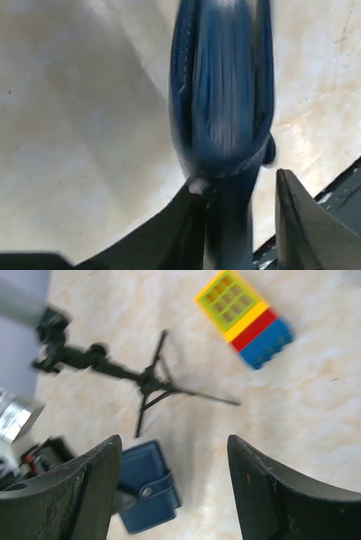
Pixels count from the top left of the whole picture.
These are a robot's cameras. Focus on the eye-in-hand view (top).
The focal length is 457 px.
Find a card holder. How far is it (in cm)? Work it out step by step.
Location: (222, 95)
Endpoints: (171, 125), (271, 125)
Span in the image = 271 − 171 = 100 px
True span ≈ 2.2 cm
Distance from the camera = focal length × true span / span in the image = 457 × 2.2 / 100 = 10.1 cm
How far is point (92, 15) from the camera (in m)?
0.185
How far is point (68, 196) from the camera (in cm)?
19.4
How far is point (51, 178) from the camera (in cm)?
18.8
